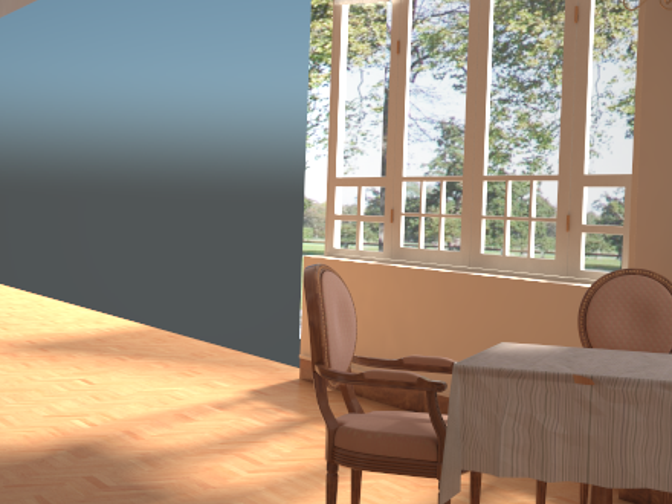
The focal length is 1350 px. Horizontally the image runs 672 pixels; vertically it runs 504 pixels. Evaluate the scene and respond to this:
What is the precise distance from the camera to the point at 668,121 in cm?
531

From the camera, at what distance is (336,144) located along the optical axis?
8754 mm

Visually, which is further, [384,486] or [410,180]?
[410,180]

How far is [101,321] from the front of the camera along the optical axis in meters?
12.4

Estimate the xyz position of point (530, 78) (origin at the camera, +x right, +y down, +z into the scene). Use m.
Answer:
(0.97, -0.87, 6.94)

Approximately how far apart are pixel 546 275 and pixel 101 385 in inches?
112

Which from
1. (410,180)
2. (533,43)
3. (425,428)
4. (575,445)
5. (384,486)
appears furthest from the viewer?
(410,180)

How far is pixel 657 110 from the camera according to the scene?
5361mm

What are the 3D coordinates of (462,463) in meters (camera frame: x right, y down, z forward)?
(0.36, 0.61, 3.97)

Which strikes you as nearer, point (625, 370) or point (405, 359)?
point (625, 370)

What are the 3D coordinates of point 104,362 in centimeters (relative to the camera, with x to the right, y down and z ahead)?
(-159, 76, 923)

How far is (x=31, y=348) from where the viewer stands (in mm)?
9869

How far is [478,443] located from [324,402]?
609 millimetres

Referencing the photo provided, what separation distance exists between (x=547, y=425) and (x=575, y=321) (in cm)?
252

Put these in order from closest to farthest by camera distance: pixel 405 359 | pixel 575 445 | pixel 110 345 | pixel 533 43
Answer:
pixel 575 445, pixel 405 359, pixel 533 43, pixel 110 345

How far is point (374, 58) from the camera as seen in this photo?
835 cm

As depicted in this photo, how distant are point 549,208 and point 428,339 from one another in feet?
3.61

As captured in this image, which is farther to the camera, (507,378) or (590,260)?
(590,260)

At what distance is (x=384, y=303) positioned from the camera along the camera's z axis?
788cm

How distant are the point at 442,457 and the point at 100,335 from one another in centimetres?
732

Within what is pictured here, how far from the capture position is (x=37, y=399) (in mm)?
7410

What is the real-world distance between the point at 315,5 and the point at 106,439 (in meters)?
9.48

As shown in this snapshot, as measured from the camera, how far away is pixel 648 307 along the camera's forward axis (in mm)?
5048
